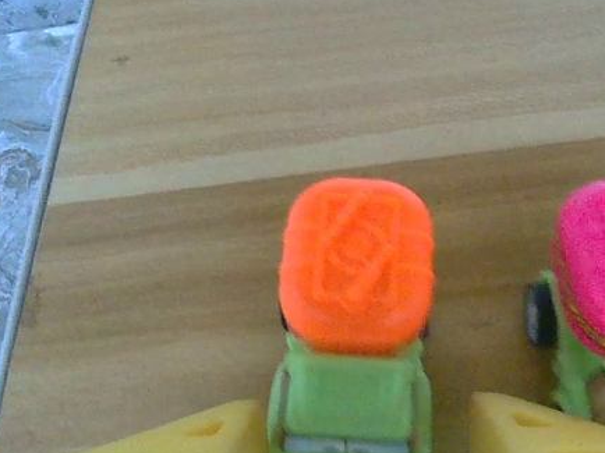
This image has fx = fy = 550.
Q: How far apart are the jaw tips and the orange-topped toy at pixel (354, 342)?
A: 2 centimeters
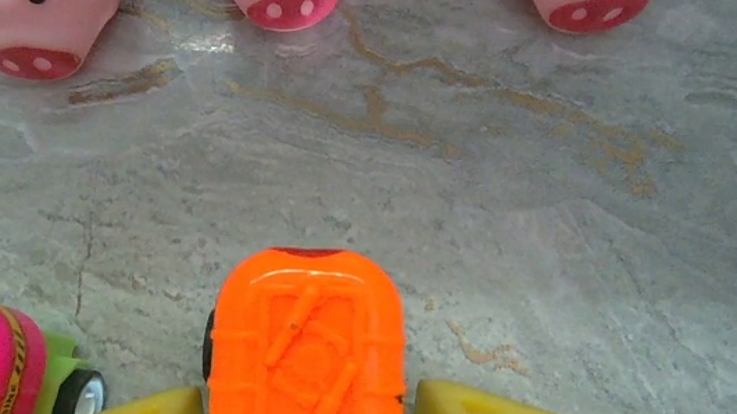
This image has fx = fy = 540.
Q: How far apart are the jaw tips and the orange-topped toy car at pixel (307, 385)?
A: 3 centimeters
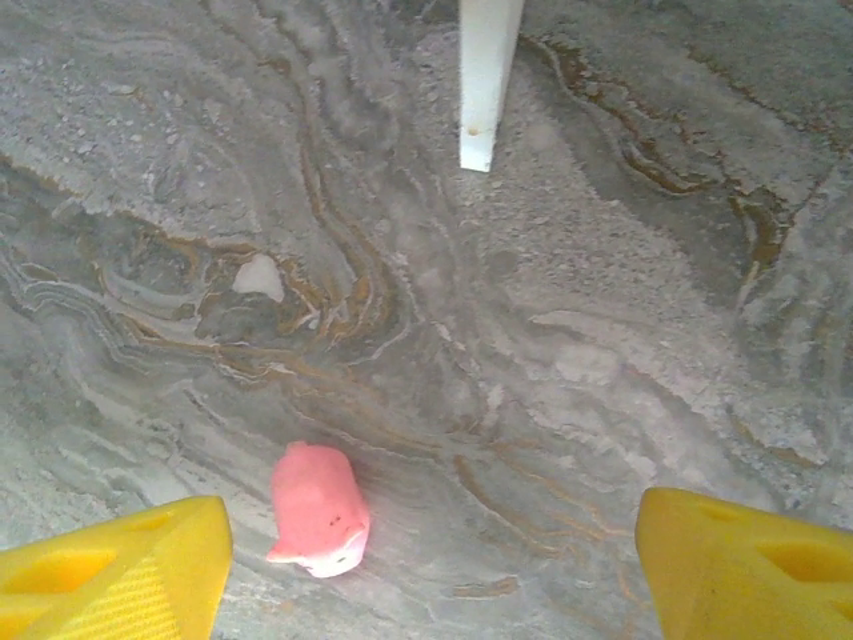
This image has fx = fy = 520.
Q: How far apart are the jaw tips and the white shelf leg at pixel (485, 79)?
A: 12 centimeters
